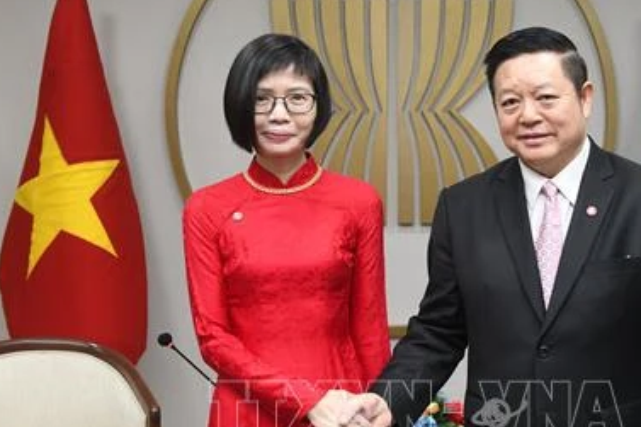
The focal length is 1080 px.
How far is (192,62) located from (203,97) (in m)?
0.15

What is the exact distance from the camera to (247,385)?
2005 millimetres

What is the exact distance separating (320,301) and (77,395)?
1370 millimetres

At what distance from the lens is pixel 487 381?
1.82m

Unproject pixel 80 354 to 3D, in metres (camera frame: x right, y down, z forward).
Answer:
(-0.69, 0.41, 3.20)

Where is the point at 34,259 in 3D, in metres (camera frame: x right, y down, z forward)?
(-1.03, 0.16, 4.01)

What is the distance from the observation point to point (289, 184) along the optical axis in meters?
2.09

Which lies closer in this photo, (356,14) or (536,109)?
(536,109)

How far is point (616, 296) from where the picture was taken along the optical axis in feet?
5.70

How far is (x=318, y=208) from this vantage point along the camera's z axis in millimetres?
2060

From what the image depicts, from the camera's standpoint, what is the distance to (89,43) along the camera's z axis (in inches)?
162

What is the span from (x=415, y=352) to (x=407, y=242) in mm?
2365

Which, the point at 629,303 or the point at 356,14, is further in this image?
the point at 356,14

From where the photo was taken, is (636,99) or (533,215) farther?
(636,99)

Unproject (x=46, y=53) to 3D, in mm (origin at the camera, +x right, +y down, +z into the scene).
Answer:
(-1019, -599, 4120)

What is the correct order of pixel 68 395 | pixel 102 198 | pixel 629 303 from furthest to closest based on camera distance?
pixel 102 198 → pixel 68 395 → pixel 629 303

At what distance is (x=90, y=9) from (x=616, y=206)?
3.12m

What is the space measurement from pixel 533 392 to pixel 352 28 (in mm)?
2735

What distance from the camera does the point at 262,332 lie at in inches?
80.4

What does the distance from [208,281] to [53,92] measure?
7.33 ft

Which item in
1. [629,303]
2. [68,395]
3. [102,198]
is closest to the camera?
[629,303]

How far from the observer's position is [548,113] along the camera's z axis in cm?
176

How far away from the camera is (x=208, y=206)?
6.77ft
